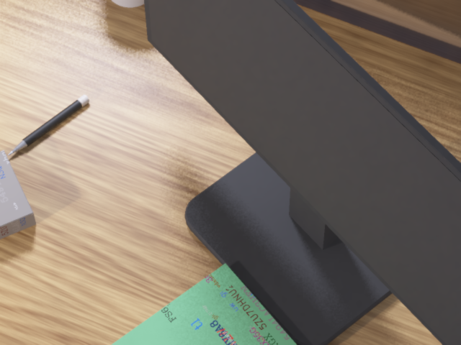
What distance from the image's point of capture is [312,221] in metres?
1.763

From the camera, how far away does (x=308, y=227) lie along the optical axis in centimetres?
178.4

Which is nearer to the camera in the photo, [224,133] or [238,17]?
[238,17]

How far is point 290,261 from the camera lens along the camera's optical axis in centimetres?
178.4

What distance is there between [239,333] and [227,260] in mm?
87

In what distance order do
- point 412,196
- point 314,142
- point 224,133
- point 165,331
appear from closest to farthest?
point 412,196, point 314,142, point 165,331, point 224,133

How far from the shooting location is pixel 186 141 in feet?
6.125

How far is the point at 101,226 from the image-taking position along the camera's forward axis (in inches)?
71.54

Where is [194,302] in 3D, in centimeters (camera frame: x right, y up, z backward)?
(-3.7, -13.5, -175.6)

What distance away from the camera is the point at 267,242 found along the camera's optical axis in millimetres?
1795

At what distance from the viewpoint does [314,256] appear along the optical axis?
5.861ft

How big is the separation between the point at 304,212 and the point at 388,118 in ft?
1.165

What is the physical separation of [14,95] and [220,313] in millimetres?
361

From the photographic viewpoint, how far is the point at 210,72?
1714 mm

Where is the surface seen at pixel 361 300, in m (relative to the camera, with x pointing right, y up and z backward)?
(0.137, -0.134, -1.762)

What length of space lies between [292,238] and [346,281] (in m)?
0.076

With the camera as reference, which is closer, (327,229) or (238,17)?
(238,17)
